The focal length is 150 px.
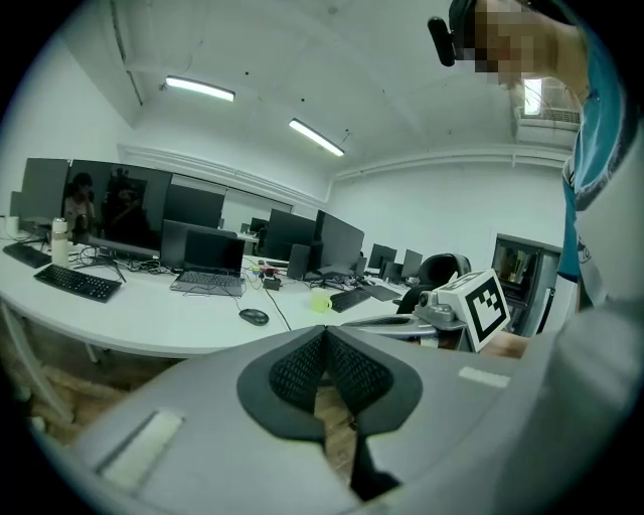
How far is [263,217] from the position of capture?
12.178 ft

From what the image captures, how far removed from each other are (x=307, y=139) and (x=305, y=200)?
1513 mm

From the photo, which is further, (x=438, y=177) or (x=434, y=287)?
(x=438, y=177)

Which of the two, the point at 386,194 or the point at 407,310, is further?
the point at 386,194

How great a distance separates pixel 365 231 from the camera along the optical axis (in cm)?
306.2

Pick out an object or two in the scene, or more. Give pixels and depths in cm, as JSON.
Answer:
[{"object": "mouse", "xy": [254, 317], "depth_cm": 46.7}]

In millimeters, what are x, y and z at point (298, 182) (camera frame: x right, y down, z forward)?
(-627, -1799, 3574)

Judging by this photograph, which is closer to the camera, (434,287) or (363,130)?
(434,287)

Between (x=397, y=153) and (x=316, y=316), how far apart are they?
11.550 ft

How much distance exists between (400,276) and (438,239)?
96.5 centimetres

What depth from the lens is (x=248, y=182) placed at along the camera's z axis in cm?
305.5

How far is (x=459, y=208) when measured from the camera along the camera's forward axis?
1.808m

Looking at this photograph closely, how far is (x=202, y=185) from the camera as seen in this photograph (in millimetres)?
2773

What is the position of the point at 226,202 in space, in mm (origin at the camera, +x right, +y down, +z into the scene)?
(-2298, -1232, 3172)

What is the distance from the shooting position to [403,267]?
69.88 inches

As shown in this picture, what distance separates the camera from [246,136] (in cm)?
263.9

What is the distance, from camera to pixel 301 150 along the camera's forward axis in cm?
337.0

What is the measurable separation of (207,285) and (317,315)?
51.9 cm
